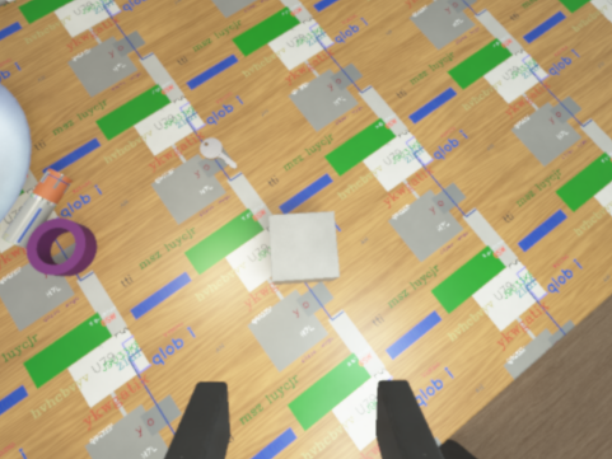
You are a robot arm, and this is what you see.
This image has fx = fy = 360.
Question: Tell me the distance from the viewpoint to the battery at pixel (37, 207).
Answer: 12.1 in

Question: Estimate how far from the lens the cube at pixel (303, 248) is.
Answer: 10.9 in

Question: point (584, 375) further from lens than the key at pixel (215, 151)
Answer: yep

Question: how far is it the key at pixel (215, 151) to the cube at pixel (303, 248)
Answer: 5.4 in

Question: Distance of point (342, 57) from the lens?
Answer: 14.6 in

Question: Quick check: how far is point (31, 427) from the battery at pixel (37, 207)?
Answer: 7.1 in

Question: Give me the depth of point (31, 427).
Answer: 11.5 in

Question: Tell me the distance from the viewpoint to point (80, 191).
Answer: 13.1 in

